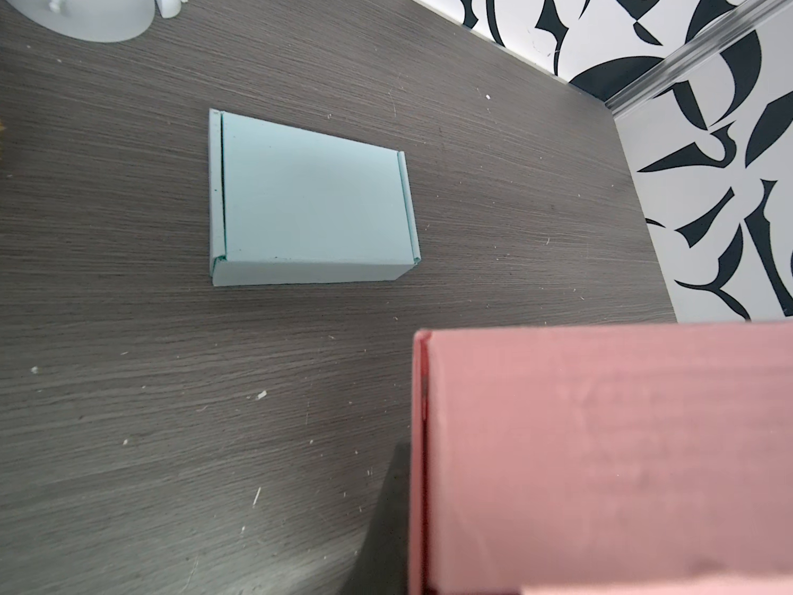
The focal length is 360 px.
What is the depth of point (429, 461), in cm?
6.1
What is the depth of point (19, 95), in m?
0.220
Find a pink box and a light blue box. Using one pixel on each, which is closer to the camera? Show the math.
Pink box: pixel (621, 454), depth ≈ 6.0 cm
Light blue box: pixel (311, 195), depth ≈ 26.4 cm
Depths: 6.0 < 26.4
Closer to the camera: pink box
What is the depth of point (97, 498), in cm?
19.0
